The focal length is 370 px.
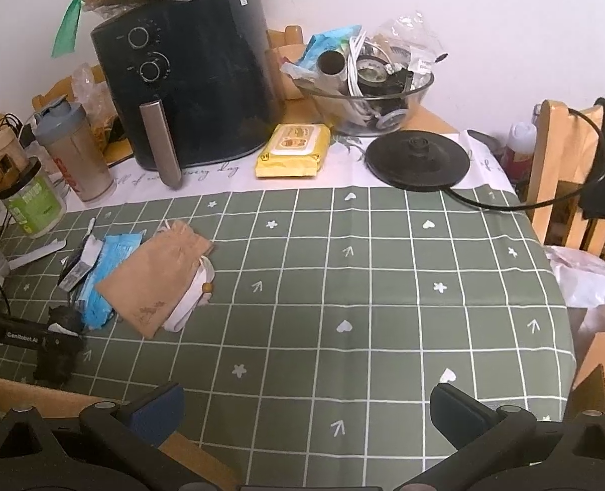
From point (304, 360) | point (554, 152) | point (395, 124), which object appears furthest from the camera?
point (395, 124)

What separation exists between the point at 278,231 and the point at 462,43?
1.994 feet

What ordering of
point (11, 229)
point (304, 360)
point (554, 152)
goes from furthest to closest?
1. point (11, 229)
2. point (554, 152)
3. point (304, 360)

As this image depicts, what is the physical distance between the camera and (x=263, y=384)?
0.321 m

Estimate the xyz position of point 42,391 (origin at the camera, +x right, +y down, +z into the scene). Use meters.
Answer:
(-0.148, 0.076, 0.163)

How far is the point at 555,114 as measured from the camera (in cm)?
36.3

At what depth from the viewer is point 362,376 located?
31.4cm

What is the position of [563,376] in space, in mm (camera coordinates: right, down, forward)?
(252, 117, 283)

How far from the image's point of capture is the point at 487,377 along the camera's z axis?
0.292m

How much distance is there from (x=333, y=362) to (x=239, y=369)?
0.088m

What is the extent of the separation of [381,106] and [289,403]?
0.420 metres

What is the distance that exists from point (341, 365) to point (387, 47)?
520mm

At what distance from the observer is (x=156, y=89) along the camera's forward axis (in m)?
0.479

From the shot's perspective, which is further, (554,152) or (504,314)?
(554,152)

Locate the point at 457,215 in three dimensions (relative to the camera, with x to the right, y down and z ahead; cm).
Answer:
(19.0, -4.0, 44.0)

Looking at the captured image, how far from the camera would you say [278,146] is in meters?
0.529

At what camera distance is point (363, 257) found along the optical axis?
1.351 ft

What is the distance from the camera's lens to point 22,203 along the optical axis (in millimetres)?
506

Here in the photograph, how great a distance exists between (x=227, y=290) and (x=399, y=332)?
0.188 meters

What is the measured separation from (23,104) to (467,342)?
1.341 meters

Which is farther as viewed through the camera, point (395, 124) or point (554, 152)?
point (395, 124)

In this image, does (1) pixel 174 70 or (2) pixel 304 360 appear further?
(1) pixel 174 70

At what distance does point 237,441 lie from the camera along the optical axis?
28.6cm
